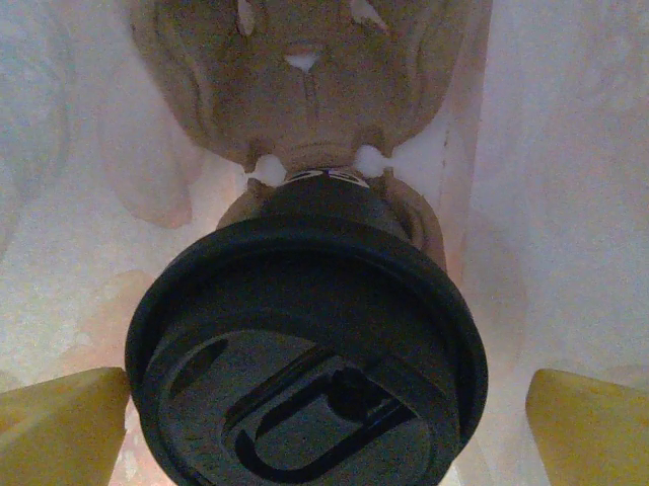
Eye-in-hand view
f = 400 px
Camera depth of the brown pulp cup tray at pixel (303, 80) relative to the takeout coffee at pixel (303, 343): farther.
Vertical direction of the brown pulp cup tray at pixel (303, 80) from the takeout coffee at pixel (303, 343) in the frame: up
